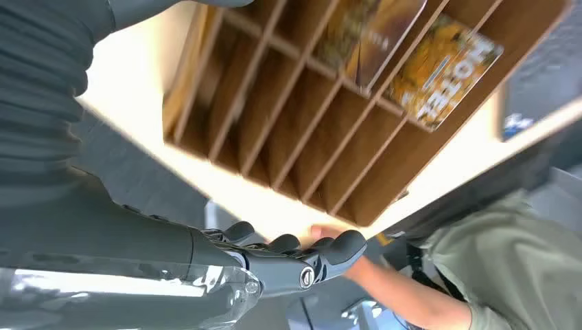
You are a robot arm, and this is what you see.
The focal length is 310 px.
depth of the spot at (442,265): 34.2 in
